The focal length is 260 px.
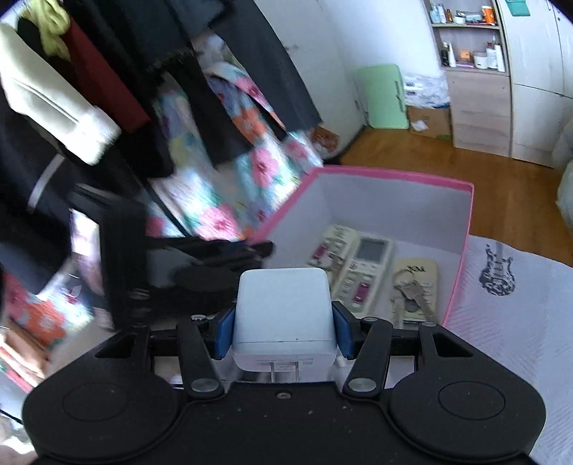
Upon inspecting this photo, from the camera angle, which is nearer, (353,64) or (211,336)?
(211,336)

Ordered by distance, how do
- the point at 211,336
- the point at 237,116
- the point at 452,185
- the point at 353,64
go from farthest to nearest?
the point at 353,64
the point at 237,116
the point at 452,185
the point at 211,336

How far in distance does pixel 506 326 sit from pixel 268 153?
1.017m

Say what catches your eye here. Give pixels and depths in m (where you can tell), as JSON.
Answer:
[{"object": "white charger block", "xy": [284, 315], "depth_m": 0.119}, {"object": "printed white sheet", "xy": [519, 321]}]

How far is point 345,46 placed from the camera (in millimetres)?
1725

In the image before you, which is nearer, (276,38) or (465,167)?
(276,38)

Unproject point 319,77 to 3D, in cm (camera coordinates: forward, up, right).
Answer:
(163.2, 123.9, 26.4)

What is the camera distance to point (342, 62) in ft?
5.841

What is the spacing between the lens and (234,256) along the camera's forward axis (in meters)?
0.219

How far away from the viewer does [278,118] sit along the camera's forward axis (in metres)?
0.988

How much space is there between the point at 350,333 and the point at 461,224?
24.1 centimetres

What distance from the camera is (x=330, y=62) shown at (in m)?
1.682

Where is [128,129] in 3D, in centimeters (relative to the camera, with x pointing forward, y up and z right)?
(53.0, 29.3, -38.3)

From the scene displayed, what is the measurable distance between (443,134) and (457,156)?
0.270 meters

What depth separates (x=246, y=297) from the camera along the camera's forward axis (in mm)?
126

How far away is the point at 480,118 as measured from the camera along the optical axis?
125.0cm

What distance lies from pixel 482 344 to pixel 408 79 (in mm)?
2050

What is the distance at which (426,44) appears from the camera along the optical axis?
1.301m
